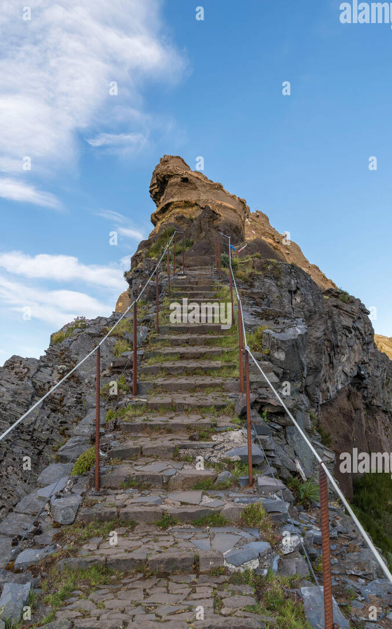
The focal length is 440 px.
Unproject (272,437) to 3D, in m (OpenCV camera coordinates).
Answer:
(1.28, 2.06, 7.14)

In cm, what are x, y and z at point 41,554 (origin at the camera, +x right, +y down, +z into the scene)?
(-166, 257, 454)

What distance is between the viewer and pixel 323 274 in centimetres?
4556

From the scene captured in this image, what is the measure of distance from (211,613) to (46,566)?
6.05 ft

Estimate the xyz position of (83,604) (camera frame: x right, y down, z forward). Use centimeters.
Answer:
(-101, 260, 377)

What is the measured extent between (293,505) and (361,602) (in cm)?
142

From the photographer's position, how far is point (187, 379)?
28.8 feet

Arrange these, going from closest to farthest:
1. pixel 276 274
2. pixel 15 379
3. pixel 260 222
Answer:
pixel 15 379, pixel 276 274, pixel 260 222

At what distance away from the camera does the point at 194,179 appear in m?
25.5

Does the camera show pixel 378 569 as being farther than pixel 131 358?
No

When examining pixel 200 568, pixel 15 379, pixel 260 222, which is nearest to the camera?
pixel 200 568

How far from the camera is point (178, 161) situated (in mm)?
27317

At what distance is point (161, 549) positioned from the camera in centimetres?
440

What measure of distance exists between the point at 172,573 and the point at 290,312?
1141 cm

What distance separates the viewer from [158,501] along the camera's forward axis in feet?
17.1

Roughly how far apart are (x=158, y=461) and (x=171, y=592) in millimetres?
2286

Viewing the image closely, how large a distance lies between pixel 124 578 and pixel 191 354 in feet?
19.6

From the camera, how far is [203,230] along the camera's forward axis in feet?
67.4

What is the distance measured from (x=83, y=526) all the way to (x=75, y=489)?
80cm

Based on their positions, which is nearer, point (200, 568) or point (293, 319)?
point (200, 568)

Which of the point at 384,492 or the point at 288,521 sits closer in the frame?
the point at 288,521

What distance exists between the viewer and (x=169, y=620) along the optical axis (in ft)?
11.4

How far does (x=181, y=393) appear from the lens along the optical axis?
8.29 m
